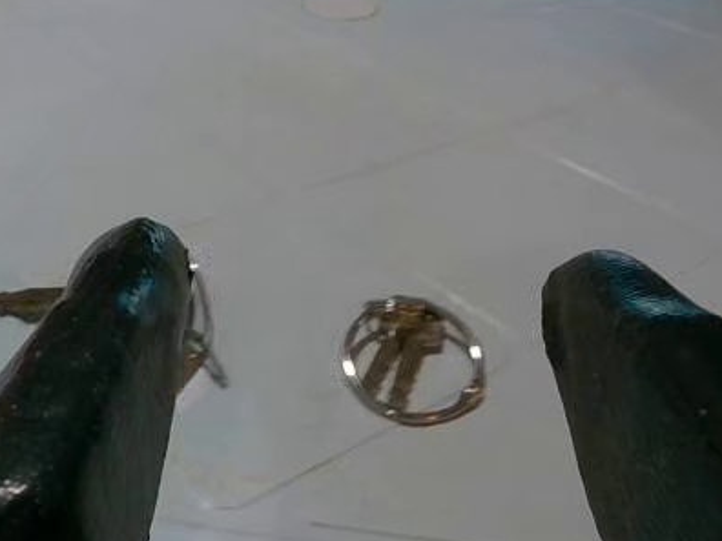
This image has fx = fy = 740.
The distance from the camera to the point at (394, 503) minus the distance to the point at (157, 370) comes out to 11.7 centimetres.
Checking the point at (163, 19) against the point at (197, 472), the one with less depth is the point at (197, 472).
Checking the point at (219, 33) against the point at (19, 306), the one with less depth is the point at (19, 306).
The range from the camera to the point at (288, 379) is 22.6 centimetres.
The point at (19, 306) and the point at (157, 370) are 17.4 centimetres apart.
